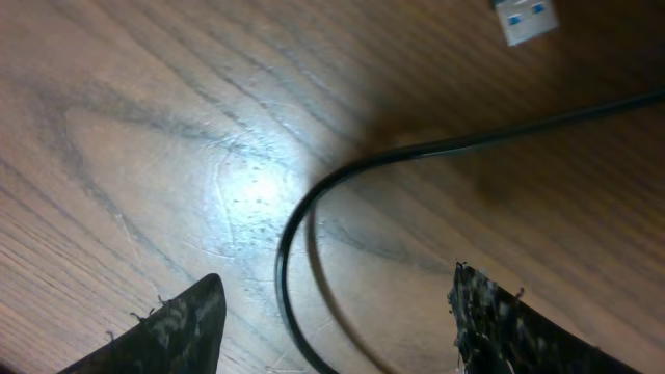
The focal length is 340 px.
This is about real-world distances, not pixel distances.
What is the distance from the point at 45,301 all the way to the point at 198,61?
151mm

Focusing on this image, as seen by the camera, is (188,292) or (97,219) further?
(97,219)

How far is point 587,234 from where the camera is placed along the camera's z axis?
0.390ft

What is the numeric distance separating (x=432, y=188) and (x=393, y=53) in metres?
0.049

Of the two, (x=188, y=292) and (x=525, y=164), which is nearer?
(x=188, y=292)

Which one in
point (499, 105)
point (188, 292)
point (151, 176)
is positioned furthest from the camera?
point (151, 176)

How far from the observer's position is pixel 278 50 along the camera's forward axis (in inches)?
4.67

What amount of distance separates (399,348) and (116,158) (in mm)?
145

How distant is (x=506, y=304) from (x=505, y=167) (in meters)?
0.062

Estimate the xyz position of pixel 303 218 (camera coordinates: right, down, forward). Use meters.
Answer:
(-0.010, 0.013, 0.135)

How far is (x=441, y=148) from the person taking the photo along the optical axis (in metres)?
0.119

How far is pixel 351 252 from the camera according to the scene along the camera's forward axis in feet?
0.445

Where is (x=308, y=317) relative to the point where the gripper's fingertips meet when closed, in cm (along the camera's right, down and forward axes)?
(-0.9, 2.3, 5.3)

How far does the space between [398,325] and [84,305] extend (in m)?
0.154

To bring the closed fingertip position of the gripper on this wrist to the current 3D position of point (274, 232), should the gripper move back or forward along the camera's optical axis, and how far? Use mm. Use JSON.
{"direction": "forward", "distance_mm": 44}

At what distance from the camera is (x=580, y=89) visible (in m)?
0.107

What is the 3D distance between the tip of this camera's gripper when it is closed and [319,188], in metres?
0.049

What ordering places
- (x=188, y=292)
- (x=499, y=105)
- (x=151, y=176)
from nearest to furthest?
(x=188, y=292) → (x=499, y=105) → (x=151, y=176)

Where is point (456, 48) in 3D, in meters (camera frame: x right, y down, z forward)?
(0.041, -0.045, 0.109)

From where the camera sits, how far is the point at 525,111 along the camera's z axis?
0.111 metres

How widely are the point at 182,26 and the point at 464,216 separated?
0.125m

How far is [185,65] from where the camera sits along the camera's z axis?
0.412ft

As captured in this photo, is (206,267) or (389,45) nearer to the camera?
(389,45)

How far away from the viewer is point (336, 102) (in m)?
0.120

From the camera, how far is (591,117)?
108 millimetres

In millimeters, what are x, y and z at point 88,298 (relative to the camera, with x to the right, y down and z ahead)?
(-120, 56, 166)

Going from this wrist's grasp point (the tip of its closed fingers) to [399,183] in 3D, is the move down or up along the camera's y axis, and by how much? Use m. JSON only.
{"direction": "up", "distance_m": 0.036}
